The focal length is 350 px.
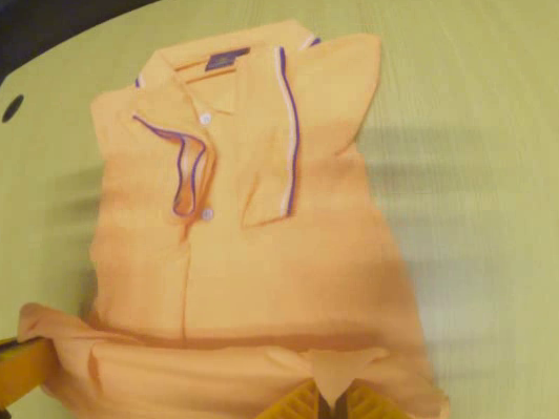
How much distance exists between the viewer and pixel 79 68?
38.4 cm

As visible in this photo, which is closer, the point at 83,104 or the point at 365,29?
the point at 365,29

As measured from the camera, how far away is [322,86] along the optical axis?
0.25 metres

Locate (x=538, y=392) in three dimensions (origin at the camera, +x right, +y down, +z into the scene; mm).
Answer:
(168, 135, 141)

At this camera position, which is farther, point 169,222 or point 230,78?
point 230,78

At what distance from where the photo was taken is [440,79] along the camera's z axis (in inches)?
9.66

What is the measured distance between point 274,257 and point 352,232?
0.173 feet

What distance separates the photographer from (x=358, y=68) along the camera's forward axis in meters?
0.25

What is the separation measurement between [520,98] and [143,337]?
368mm

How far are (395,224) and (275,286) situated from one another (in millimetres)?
89

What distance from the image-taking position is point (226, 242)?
0.22 metres

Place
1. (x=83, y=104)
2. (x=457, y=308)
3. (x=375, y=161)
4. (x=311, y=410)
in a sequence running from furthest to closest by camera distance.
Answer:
(x=83, y=104) > (x=375, y=161) > (x=457, y=308) > (x=311, y=410)

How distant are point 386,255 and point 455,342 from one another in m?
0.08

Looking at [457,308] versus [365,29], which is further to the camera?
[365,29]

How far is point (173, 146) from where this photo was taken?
0.27 meters

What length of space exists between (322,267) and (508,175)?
155mm

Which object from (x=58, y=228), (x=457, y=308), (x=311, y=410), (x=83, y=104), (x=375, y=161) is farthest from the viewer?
(x=83, y=104)

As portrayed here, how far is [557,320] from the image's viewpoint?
6.16 inches

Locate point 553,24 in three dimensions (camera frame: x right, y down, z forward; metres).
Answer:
(0.305, -0.271, 0.243)

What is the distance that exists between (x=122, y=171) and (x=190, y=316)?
158 mm

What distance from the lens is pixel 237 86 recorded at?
0.910 ft

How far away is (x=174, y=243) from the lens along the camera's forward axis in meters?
0.23

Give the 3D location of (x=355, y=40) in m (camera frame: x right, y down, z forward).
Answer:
(0.059, -0.170, 0.256)
